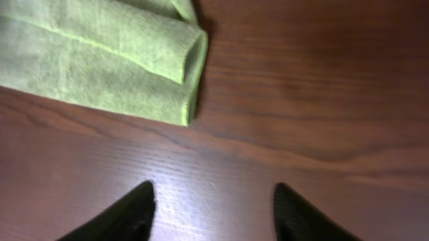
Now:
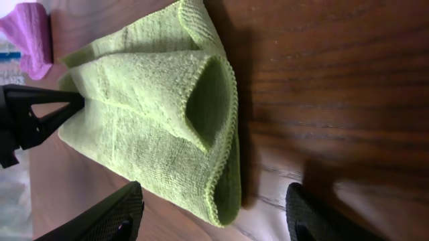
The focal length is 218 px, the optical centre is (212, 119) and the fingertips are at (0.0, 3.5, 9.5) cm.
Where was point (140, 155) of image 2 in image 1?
[111, 84]
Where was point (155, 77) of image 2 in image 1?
[162, 32]
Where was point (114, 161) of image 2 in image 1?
[64, 89]
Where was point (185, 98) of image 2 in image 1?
[186, 49]
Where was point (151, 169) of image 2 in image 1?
[129, 93]
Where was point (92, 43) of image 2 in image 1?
out of view
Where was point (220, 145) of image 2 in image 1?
[191, 81]
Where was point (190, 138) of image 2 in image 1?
[173, 74]
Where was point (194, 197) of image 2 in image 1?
[174, 108]
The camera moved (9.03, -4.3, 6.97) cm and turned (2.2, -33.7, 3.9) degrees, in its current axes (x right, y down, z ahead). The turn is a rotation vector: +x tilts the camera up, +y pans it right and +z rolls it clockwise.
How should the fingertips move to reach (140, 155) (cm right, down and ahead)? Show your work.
In image 1: (111, 84)
Lens distortion: small
Without the rotation = (111, 84) rotated by (-2.2, 33.7, -3.9) degrees = (244, 97)
Disparity in x = 244 − 140 = 104 px
Pixels from centre = 244 − 212 = 32 px
Depth = (focal length × move right − pixels from centre × move ahead) / disparity = (218 × 9.03 − 32 × 6.97) / 104 = (1968.54 − 223.04) / 104 = 1745.5 / 104 = 16.8 cm
Right of the camera = (x − centre x) × depth / focal length = (140 − 212) × 16.8 / 218 = -5.5 cm
Down from the camera = (y − centre y) × depth / focal length = (155 − 119) × 16.8 / 218 = 2.8 cm
From the fingertips = (right, down, depth) − fingertips = (-5.5, 2.8, 16.8) − (0.0, 3.5, 9.5) = (-5.5, -0.7, 7.3) cm
Between the fingers? no
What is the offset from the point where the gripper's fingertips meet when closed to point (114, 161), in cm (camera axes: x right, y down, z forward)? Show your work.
In image 1: (64, 89)
Lens distortion: small
Without the rotation = (64, 89) rotated by (-2.2, 33.7, -3.9) degrees = (209, 107)
Disparity in x = 209 − 114 = 95 px
Pixels from centre = 209 − 212 = -3 px
Depth = (focal length × move right − pixels from centre × move ahead) / disparity = (218 × 9.03 − (-3) × 6.97) / 95 = (1968.54 − (-20.91)) / 95 = 1989.45 / 95 = 20.9 cm
Right of the camera = (x − centre x) × depth / focal length = (114 − 212) × 20.9 / 218 = -9.4 cm
Down from the camera = (y − centre y) × depth / focal length = (161 − 119) × 20.9 / 218 = 4.0 cm
From the fingertips = (right, down, depth) − fingertips = (-9.4, 4.0, 20.9) − (0.0, 3.5, 9.5) = (-9.4, 0.5, 11.4) cm
Between the fingers? no
